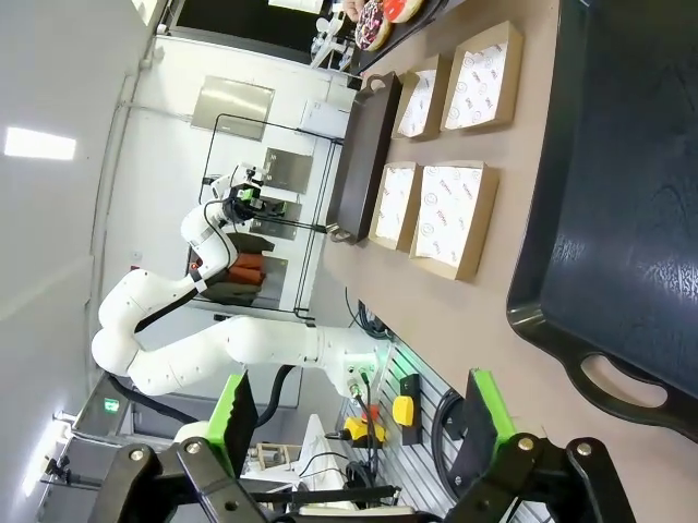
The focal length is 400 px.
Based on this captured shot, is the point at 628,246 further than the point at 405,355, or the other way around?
the point at 405,355

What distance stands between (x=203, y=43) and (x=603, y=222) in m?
4.420

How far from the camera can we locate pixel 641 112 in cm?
24.9

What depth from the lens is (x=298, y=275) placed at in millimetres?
4358

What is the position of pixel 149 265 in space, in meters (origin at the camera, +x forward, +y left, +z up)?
(3.922, 2.167, 0.060)

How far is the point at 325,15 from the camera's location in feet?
8.815

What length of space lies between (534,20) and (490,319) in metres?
0.381

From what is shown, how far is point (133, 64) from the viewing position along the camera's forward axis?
10.421 feet

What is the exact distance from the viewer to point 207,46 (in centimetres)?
357.3

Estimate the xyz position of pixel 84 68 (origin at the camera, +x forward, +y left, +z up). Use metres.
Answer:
(2.212, 1.989, 1.519)

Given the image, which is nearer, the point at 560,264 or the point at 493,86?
the point at 560,264

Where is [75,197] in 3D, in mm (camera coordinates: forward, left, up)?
(2781, 2344, 625)

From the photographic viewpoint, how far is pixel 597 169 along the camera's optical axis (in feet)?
0.978

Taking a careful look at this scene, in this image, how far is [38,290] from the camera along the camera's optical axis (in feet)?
7.769

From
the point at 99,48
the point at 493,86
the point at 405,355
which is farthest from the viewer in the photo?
the point at 99,48

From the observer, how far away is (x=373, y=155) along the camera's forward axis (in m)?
0.847

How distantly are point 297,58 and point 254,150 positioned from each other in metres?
1.131

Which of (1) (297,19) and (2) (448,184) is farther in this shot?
(1) (297,19)

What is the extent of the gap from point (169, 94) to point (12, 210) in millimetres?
2327

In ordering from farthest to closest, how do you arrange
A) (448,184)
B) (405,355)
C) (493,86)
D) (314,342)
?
(314,342) → (405,355) → (448,184) → (493,86)

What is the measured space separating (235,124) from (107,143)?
1347 mm

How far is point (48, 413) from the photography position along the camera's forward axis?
104.26 inches

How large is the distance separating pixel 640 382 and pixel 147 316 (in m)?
0.992
